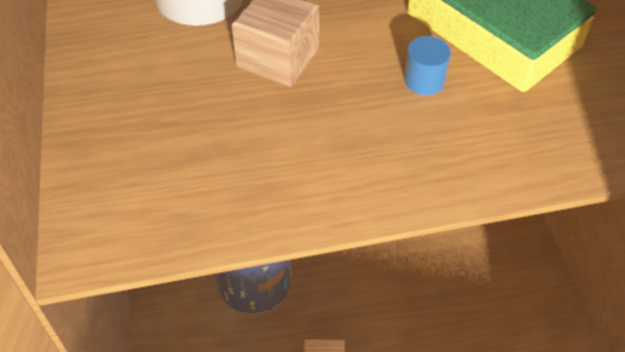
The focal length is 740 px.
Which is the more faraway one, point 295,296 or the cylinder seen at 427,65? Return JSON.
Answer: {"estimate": "point 295,296"}
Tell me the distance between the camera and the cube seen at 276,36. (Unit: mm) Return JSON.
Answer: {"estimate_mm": 421}
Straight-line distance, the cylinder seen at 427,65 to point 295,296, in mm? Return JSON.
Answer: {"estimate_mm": 304}
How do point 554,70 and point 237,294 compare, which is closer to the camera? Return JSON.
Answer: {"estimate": "point 554,70"}
